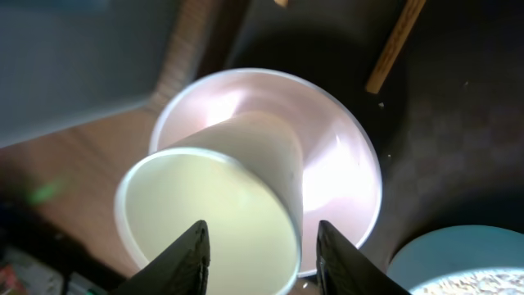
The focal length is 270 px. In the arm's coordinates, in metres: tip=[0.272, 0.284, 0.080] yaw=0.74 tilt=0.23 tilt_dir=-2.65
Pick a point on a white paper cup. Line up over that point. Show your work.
White paper cup: at (232, 152)
Going straight down, the gripper lands at: (290, 149)
Offset right in the picture ≈ -0.013 m
Offset up in the picture ≈ 0.031 m
Picture right, in the arm's axes = (cos(yaw), sin(yaw)) = (cos(0.74), sin(0.74)) = (0.738, 0.674)
Picture up, in the arm's axes = (-sin(yaw), cos(yaw)) = (-0.674, 0.738)
Move = offset right * picture right + offset up * picture up = -0.013 * (0.738, 0.674) + 0.031 * (-0.674, 0.738) = (-0.030, 0.014) m
Target = tip + move = (0.272, 0.284) + (-0.030, 0.014) = (0.242, 0.298) m
Distance to move = sqrt((-0.030)^2 + 0.014^2) = 0.033 m
Lined up before moving (within 0.02 m)? 0.033 >= 0.02, so no
